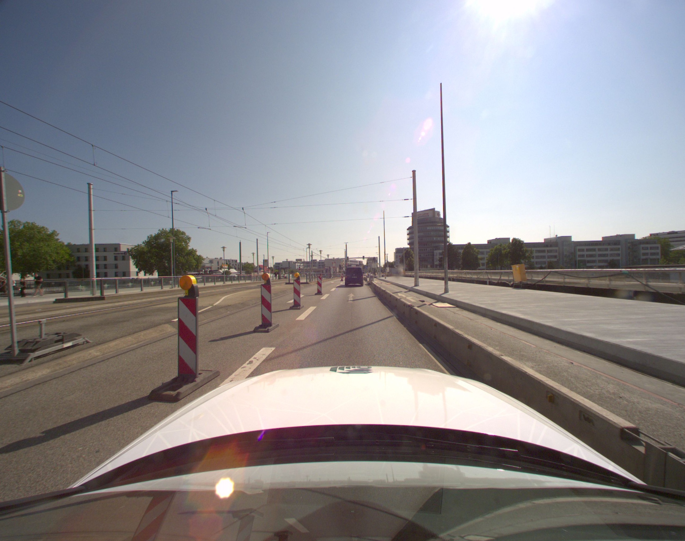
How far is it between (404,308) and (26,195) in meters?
8.51

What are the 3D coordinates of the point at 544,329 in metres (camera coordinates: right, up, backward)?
(4.74, -1.43, -6.15)

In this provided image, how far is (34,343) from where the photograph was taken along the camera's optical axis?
14.3 ft

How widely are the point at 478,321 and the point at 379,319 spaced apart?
3132 mm

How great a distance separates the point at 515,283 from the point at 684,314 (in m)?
10.3

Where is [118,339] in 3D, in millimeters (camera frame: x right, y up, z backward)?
(-4744, -1440, -5316)

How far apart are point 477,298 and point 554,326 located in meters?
5.54

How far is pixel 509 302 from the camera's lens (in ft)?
32.2

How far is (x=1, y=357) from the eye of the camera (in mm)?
4139

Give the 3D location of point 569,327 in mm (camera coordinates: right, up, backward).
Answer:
(4915, -1278, -5672)

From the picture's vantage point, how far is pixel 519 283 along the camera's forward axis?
53.6 ft

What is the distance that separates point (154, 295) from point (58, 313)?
27.5ft

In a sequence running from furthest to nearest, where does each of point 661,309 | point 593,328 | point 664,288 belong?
point 664,288
point 661,309
point 593,328

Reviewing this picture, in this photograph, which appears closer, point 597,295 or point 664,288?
point 664,288

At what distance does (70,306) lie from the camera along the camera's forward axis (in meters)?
11.5

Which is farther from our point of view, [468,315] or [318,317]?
[468,315]

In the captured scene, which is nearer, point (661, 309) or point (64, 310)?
point (661, 309)

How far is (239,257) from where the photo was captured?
2721 inches

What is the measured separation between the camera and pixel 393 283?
30.0m

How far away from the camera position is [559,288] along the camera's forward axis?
1333 centimetres

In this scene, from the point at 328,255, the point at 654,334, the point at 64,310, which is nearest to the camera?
the point at 654,334

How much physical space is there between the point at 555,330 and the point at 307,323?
619cm

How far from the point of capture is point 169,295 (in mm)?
15726
